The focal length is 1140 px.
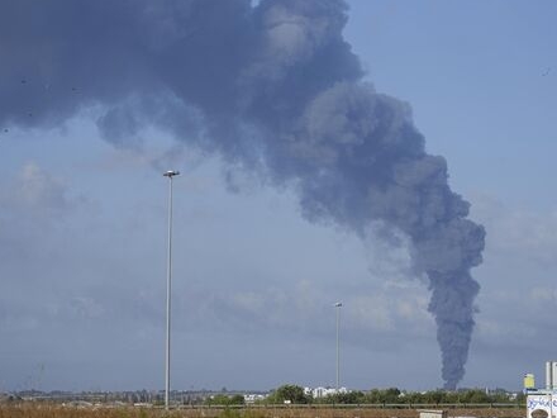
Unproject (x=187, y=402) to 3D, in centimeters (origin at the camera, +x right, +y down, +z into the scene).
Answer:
(-631, 1346, 7918)

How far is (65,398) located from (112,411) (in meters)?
6.14

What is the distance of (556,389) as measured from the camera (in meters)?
37.2

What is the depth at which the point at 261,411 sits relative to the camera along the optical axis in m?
27.2

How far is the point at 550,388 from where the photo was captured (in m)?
37.5

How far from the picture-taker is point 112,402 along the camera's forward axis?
133 feet

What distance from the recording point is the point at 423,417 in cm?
3889

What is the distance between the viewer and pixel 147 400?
1873 inches

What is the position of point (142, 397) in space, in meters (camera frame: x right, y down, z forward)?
(-5.81, 8.03, 48.47)

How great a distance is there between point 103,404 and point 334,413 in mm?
37684

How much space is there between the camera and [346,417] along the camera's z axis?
70.9m

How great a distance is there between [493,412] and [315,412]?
13.2 m

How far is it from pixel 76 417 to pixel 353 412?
141 feet

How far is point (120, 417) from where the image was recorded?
2952 cm

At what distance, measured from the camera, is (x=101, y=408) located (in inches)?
1461

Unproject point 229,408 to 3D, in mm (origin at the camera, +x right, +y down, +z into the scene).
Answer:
(-1070, 4377, 24968)
